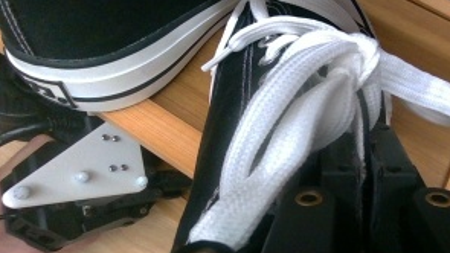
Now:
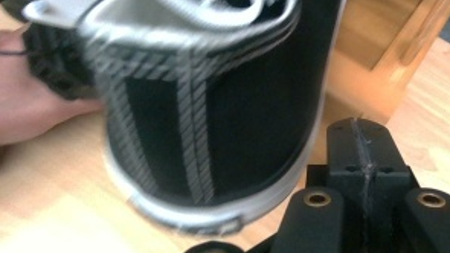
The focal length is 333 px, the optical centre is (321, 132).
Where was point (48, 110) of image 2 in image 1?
out of view
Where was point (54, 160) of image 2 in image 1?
out of view
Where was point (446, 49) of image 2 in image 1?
out of view
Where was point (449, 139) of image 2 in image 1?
out of view
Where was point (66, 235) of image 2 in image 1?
out of view
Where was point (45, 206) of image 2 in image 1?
out of view
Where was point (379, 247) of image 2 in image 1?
on the gripper
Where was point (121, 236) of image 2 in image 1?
out of view
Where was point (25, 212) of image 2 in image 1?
out of view
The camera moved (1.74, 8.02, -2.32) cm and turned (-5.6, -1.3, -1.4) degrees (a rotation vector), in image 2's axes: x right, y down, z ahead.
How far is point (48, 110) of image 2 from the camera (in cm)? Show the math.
Same point in image 1: out of view, so can't triangulate
Depth ≈ 26.6 cm
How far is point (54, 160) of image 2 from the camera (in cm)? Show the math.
Same point in image 1: out of view, so can't triangulate
Depth ≈ 31.2 cm
